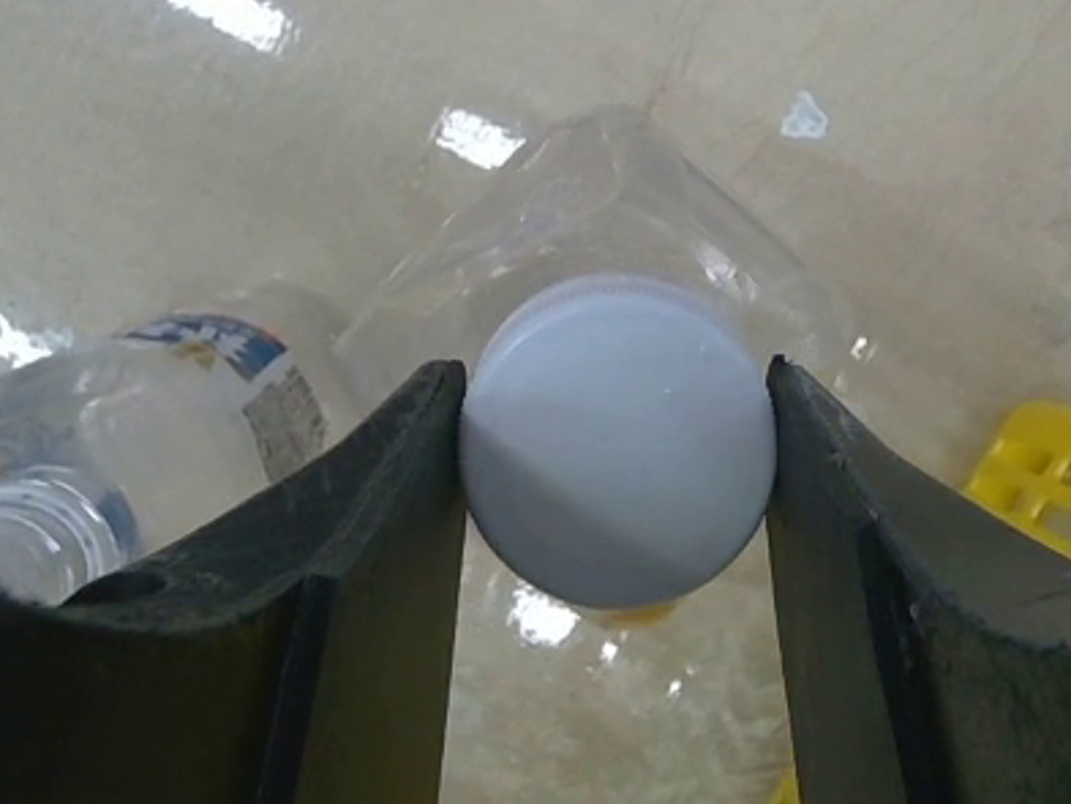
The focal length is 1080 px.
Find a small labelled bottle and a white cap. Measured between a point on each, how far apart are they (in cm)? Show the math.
Small labelled bottle: pixel (113, 445), depth: about 21.1 cm
White cap: pixel (617, 410), depth: about 13.1 cm
Offset across the image: about 10.3 cm
Depth offset = 21.1 - 13.1 = 8.0 cm
Total distance = sqrt(offset across the image^2 + depth offset^2) = sqrt(10.3^2 + 8.0^2) = 13.0 cm
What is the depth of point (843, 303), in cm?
38.9
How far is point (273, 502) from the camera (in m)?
0.093
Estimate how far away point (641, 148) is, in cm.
37.7
